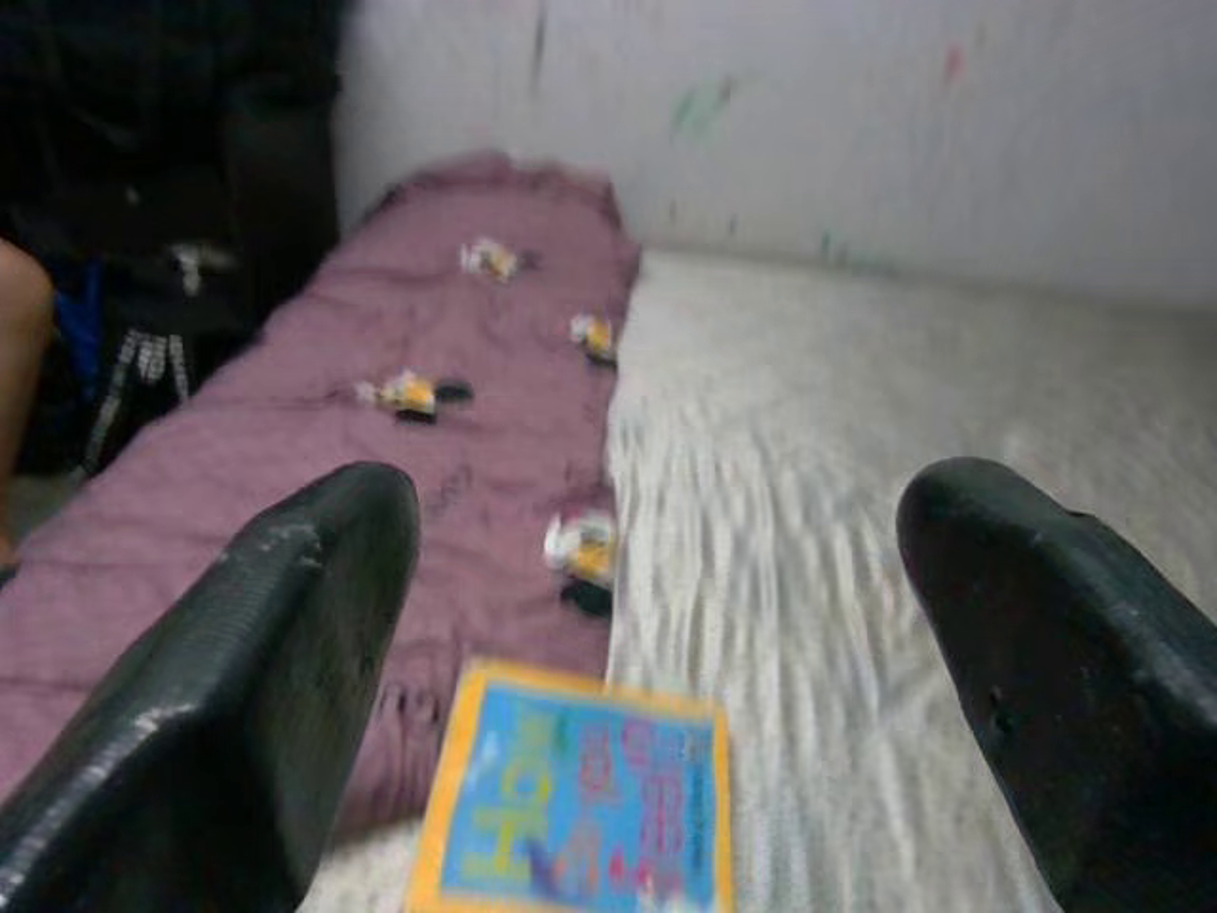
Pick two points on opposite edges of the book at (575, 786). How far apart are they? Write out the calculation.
Real span ~ 18.5 cm
Endpoints: (434, 786), (729, 786)
Span in pixels = 729 - 434 = 295 px
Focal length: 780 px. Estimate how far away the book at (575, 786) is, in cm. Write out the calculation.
Depth = focal length * real span / span in pixels = 780 * 18.5 / 295 = 48.9 cm
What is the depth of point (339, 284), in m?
1.12
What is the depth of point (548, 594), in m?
0.63
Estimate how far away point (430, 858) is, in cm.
42.9
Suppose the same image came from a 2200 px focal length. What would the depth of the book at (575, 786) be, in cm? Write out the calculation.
Depth = focal length * real span / span in pixels = 2200 * 18.5 / 295 = 138.0 cm
